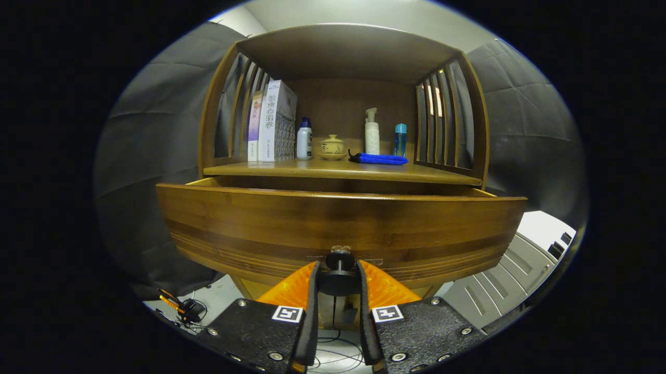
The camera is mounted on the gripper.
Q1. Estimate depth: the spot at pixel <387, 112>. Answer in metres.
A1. approximately 0.522m

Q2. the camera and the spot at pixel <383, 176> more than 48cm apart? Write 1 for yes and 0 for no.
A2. 0

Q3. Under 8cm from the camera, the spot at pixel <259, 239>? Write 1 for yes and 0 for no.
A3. 0

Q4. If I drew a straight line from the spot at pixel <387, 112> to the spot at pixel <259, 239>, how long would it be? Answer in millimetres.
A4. approximately 593mm

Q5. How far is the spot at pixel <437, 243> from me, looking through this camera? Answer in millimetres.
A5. approximately 137mm

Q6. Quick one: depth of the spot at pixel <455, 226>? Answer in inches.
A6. approximately 5.2in

